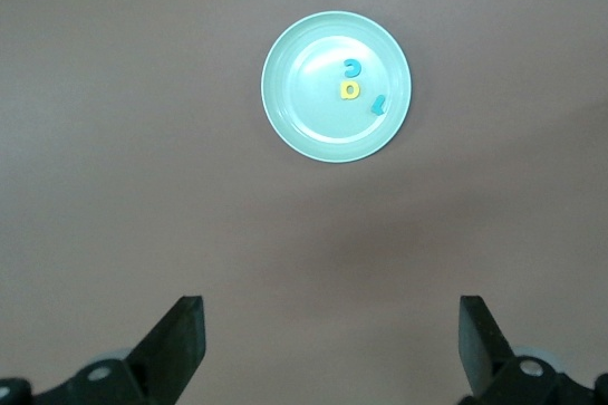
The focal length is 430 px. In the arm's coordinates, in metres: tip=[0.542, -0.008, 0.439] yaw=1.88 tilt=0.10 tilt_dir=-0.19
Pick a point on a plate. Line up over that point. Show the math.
Plate: pixel (336, 84)
Where the gripper would land: (368, 132)
Gap right in the image: about -0.042 m
Gap up in the image: about 0.066 m
Image right, in the arm's axes = (cos(yaw), sin(yaw)) = (cos(1.88), sin(1.88)) = (-0.304, 0.953)
Image up, in the arm's axes = (-sin(yaw), cos(yaw)) = (-0.953, -0.304)
Move = gap right * image right + gap up * image up = -0.042 * (-0.304, 0.953) + 0.066 * (-0.953, -0.304) = (-0.050, -0.060) m
New position = tip + move = (0.542, -0.008) + (-0.050, -0.060) = (0.492, -0.068) m
Distance to move = sqrt((-0.050)^2 + (-0.060)^2) = 0.078 m
Lined up before moving (within 0.02 m)? 0.078 >= 0.02, so no
